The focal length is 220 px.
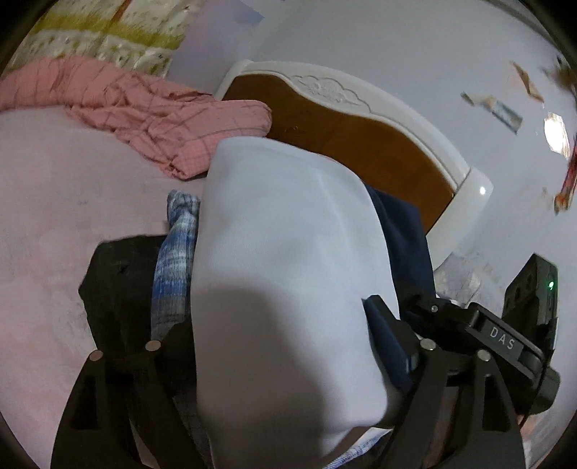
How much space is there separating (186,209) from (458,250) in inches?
30.98

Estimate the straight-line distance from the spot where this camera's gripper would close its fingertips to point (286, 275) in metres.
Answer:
0.049

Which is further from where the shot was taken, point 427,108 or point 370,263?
point 427,108

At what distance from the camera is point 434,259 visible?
0.606 metres

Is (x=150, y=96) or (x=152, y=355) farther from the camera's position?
(x=150, y=96)

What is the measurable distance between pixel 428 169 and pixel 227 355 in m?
0.773

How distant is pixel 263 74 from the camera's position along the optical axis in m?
0.948

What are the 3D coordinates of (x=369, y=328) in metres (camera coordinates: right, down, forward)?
(0.036, 0.039, 0.087)

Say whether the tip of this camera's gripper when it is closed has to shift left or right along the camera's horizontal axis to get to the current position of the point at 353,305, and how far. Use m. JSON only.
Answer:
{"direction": "right", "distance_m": 0.029}

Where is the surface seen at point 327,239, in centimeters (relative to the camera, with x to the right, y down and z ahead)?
(2.1, -0.1, 10.9)

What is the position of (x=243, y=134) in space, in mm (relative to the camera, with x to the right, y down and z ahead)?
(-120, -293, 553)

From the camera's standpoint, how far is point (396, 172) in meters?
0.662

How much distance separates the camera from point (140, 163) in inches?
16.27

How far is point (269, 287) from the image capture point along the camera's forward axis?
82 mm

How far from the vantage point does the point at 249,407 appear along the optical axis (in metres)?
0.060

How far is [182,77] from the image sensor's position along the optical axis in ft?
2.994

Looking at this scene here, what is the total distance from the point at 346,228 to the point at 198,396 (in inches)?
4.46

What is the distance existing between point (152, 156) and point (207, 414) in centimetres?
56.5

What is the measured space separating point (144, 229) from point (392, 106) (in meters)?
0.857

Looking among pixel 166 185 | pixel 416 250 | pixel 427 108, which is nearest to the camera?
pixel 416 250

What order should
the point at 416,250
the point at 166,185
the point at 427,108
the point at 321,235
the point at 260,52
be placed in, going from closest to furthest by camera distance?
1. the point at 321,235
2. the point at 416,250
3. the point at 166,185
4. the point at 427,108
5. the point at 260,52

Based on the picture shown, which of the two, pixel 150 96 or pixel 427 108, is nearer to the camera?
pixel 150 96

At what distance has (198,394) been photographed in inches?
2.56

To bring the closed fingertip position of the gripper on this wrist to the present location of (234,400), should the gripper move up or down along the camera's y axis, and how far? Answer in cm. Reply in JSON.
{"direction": "down", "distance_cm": 2.2}

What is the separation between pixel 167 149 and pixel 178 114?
13.0 cm

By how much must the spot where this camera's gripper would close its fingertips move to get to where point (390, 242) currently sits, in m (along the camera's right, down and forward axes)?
(0.082, -0.033, 0.031)

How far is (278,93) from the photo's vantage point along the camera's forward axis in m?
0.903
